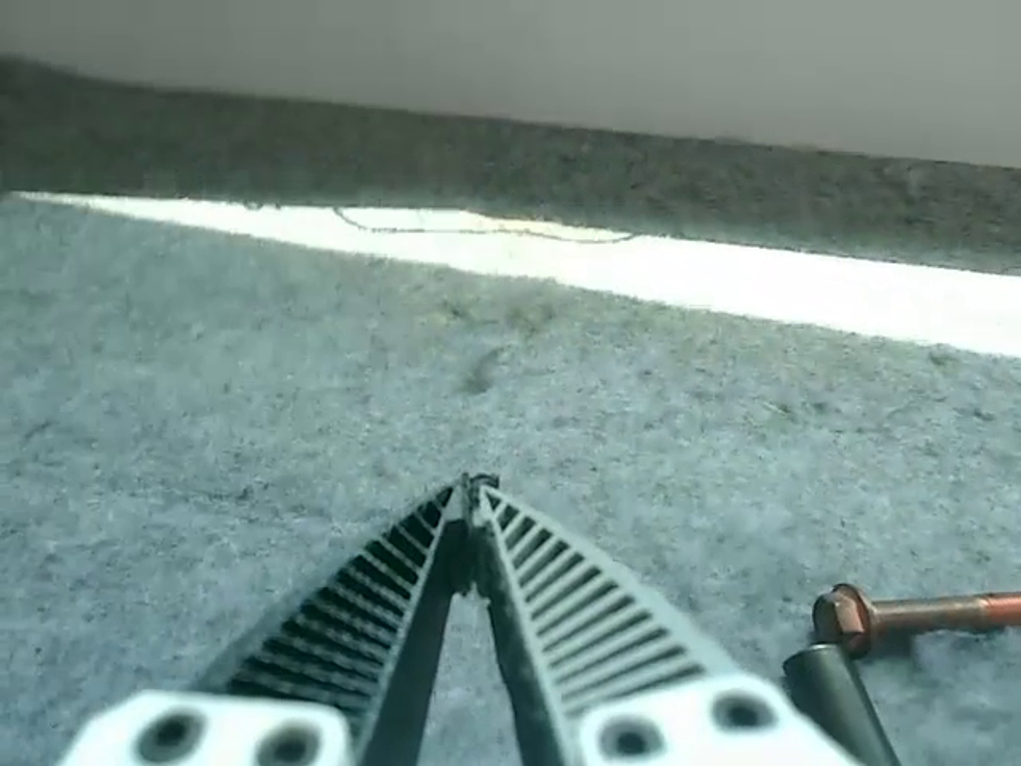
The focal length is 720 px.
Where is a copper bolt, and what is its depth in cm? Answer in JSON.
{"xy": [852, 621], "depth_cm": 20.1}
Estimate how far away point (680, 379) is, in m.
0.290
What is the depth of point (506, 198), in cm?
38.8
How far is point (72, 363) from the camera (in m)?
0.298
